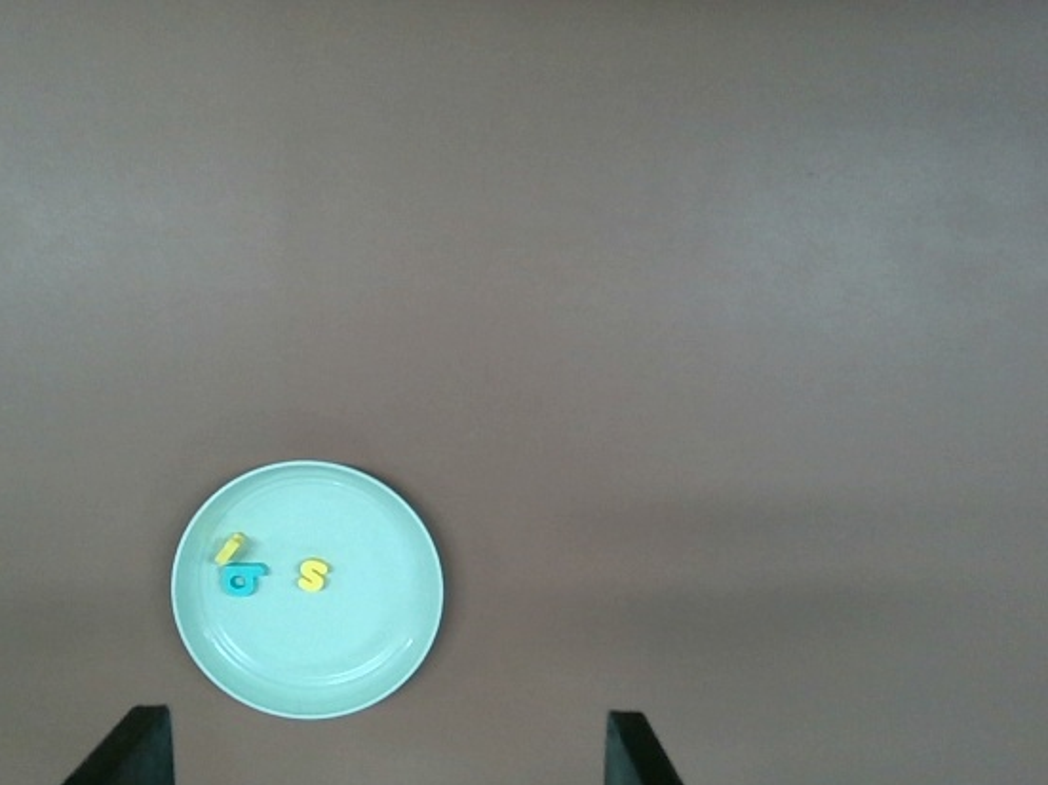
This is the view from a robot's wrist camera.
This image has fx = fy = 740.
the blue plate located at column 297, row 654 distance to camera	56.8 cm
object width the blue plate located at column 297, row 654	19.9 cm
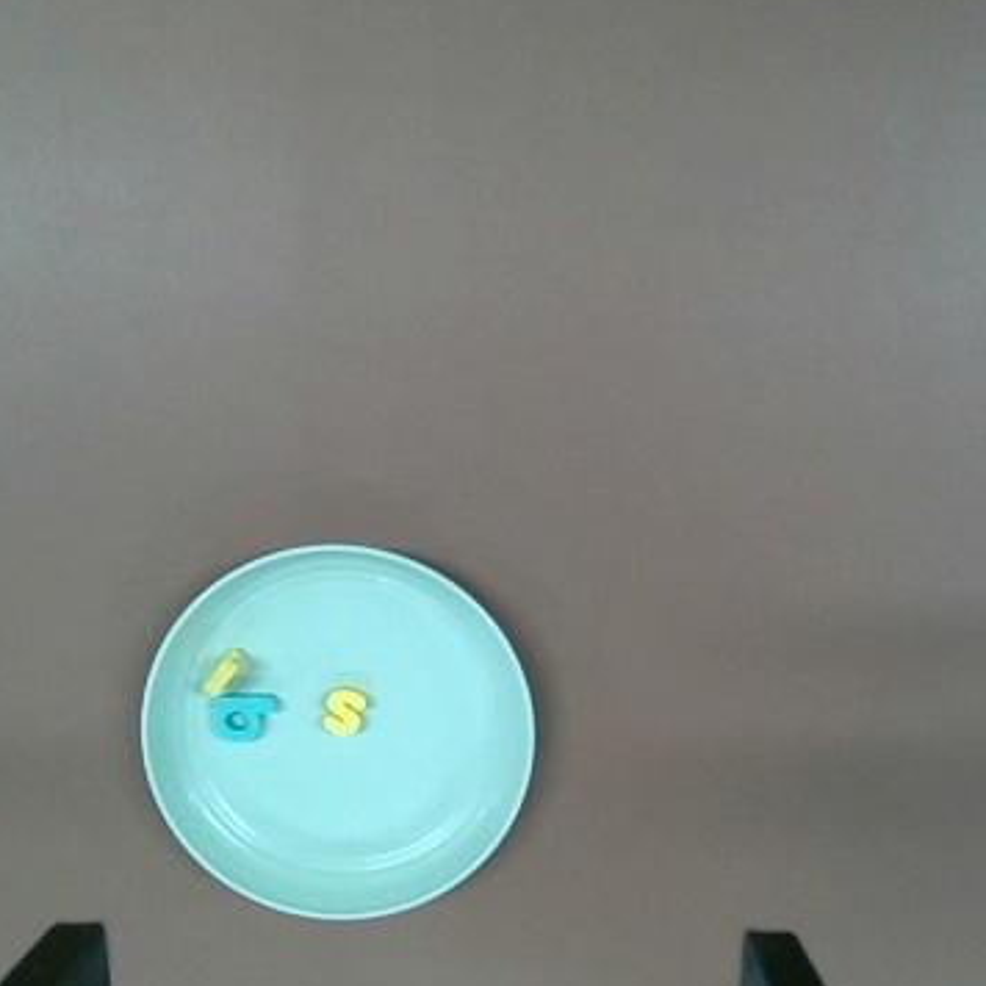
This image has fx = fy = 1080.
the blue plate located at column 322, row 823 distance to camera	57.1 cm
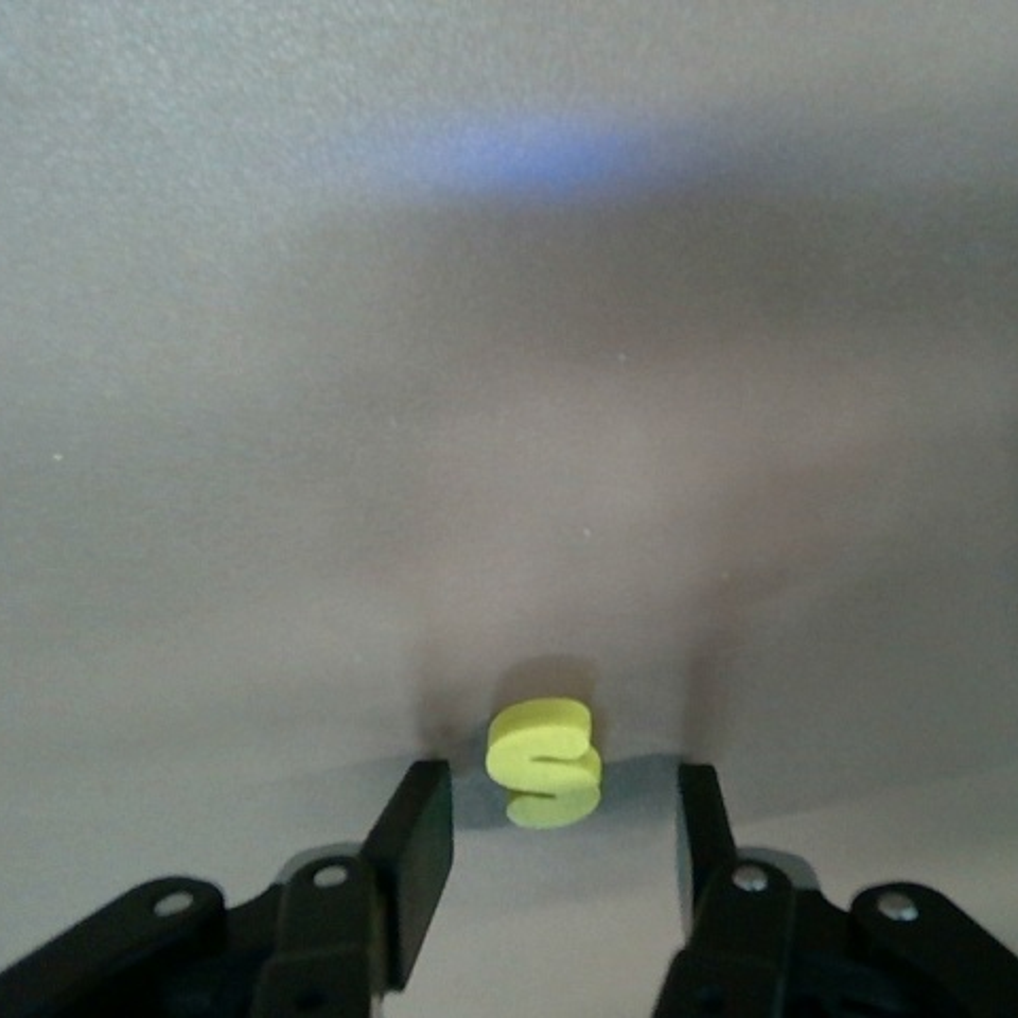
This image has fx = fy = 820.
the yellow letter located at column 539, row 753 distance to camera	15.1 cm
